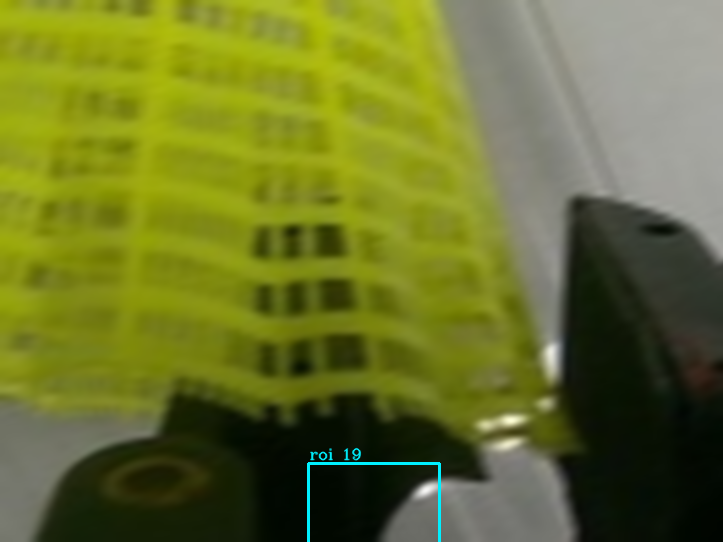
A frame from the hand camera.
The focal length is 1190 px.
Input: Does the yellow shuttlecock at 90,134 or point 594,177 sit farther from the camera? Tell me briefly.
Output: It's point 594,177.
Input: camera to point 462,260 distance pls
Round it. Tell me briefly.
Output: Close to 9 centimetres.
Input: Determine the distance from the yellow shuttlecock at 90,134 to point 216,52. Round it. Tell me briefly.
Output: Best guess: 1 centimetre.
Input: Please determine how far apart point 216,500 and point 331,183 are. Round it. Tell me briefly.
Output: It comes to 2 centimetres.
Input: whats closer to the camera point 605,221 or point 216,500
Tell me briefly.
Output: I'd say point 216,500.
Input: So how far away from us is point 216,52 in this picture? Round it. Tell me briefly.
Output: I'd say 8 centimetres.
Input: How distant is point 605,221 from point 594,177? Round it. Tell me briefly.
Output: It comes to 3 centimetres.
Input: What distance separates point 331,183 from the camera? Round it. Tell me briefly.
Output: Close to 8 centimetres.
